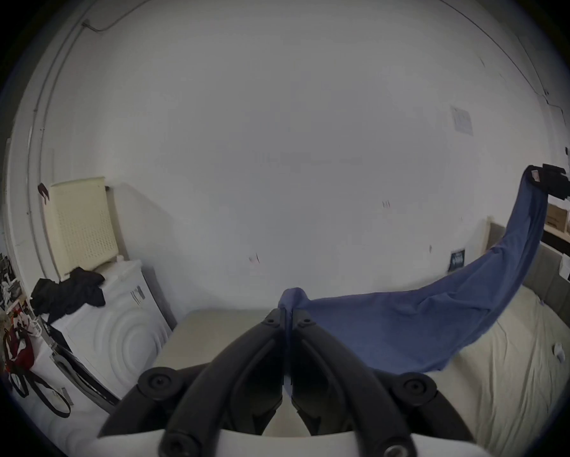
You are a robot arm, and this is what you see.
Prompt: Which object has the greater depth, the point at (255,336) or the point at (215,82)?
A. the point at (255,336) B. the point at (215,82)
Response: B

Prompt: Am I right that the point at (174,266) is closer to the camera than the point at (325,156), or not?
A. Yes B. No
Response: B

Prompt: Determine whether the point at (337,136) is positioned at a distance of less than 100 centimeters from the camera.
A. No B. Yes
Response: B

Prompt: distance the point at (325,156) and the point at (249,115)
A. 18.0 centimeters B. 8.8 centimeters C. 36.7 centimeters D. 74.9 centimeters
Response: C

